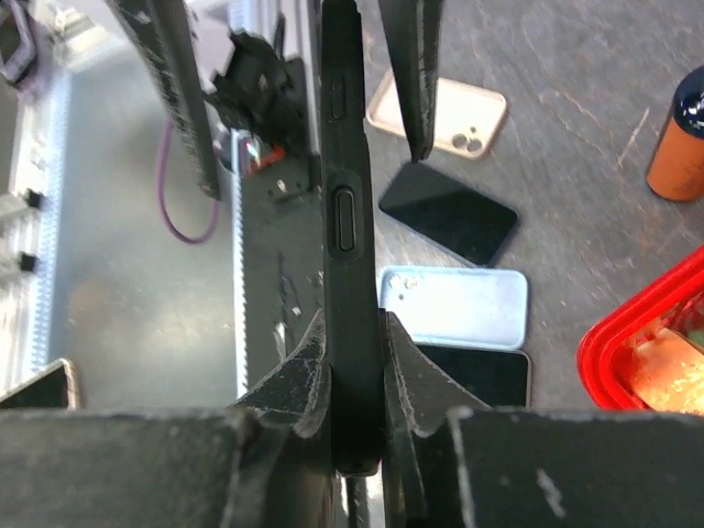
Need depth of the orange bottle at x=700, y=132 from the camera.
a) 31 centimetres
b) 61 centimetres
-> a
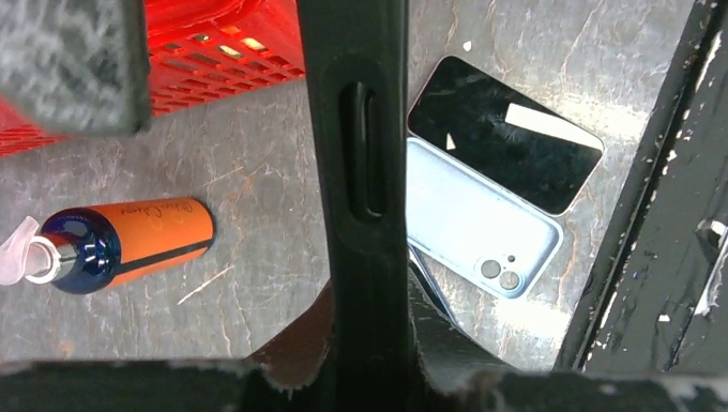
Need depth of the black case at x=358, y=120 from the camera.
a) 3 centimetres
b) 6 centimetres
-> b
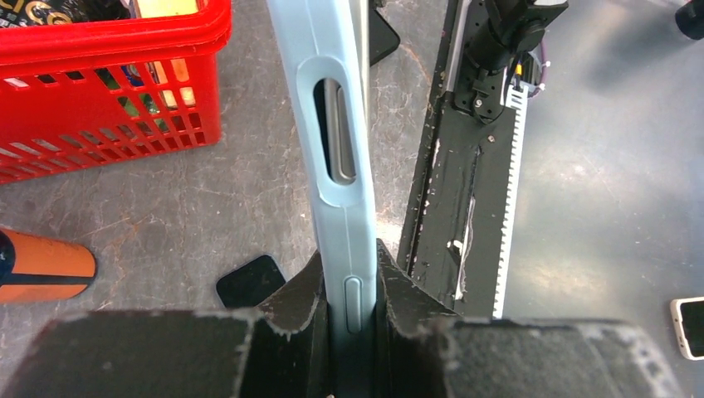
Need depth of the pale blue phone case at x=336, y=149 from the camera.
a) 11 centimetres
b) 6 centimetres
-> b
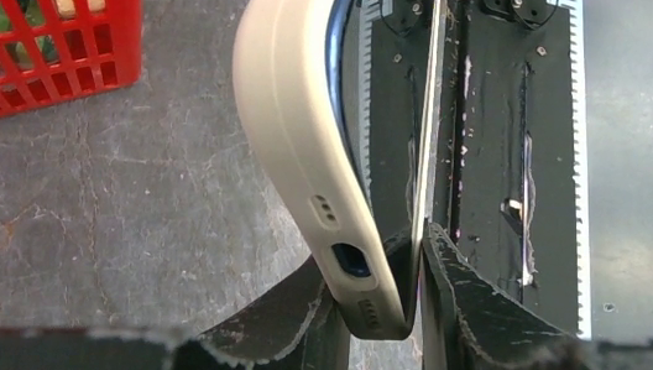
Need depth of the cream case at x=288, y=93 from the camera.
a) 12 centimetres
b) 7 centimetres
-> b
